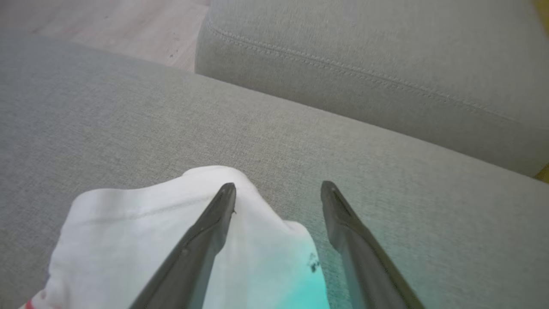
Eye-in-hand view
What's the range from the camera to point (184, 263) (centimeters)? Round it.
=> 6 centimeters.
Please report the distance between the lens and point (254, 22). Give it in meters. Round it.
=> 0.28 meters.
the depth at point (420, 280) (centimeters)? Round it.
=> 12 centimeters.
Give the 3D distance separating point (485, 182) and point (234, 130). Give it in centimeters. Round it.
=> 20 centimeters.
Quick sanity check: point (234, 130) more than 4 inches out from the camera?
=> Yes.
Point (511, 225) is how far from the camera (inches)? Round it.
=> 5 inches.
